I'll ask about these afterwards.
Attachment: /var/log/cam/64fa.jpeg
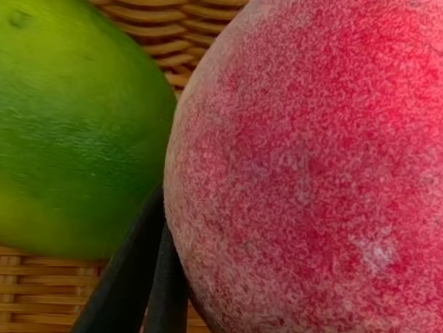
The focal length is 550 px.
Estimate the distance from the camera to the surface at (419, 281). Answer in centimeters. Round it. 7 centimeters
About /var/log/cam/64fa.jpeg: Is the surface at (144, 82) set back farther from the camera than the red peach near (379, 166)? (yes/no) Yes
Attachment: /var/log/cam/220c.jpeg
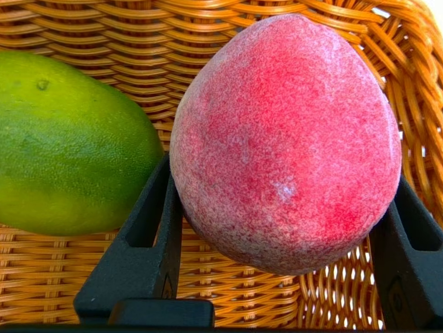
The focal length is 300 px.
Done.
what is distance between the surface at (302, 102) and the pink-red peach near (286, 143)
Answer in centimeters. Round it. 1 centimeter
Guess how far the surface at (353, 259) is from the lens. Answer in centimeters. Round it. 13 centimeters
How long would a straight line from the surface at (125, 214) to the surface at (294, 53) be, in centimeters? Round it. 8 centimeters
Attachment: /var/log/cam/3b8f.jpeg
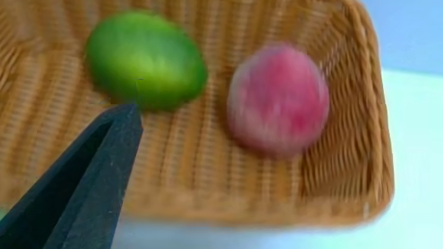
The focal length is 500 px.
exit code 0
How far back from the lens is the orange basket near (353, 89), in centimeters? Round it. 34 centimeters
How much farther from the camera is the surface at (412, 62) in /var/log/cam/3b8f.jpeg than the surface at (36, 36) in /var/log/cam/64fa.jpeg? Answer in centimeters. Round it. 31 centimeters
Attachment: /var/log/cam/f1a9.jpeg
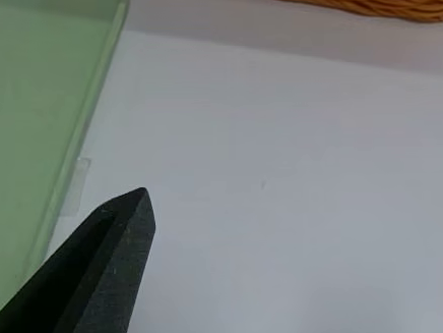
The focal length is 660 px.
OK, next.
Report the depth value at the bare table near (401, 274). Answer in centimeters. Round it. 27 centimeters
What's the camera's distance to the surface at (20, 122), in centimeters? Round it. 32 centimeters
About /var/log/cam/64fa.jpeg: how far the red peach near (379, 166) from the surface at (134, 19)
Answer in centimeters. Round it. 12 centimeters
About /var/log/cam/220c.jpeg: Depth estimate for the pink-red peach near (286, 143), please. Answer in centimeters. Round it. 7 centimeters
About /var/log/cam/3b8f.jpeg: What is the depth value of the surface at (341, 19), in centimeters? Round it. 37 centimeters
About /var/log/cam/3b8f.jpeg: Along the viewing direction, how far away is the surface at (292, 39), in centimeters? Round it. 39 centimeters
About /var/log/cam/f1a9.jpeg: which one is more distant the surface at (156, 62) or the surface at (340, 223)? The surface at (156, 62)
